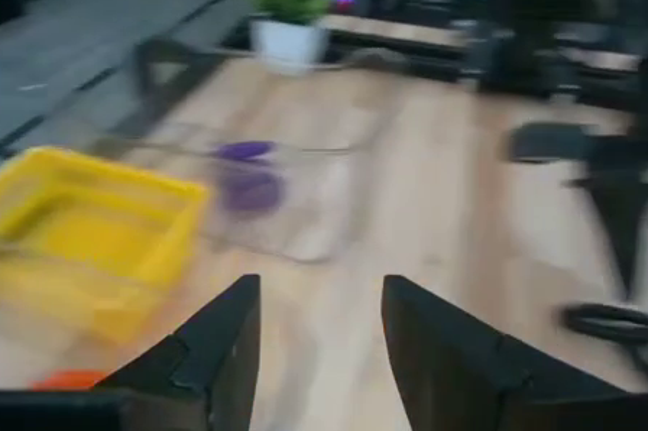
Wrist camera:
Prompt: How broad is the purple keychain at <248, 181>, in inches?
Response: ~2.1 in

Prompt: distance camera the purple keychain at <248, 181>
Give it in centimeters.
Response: ~41.9 cm

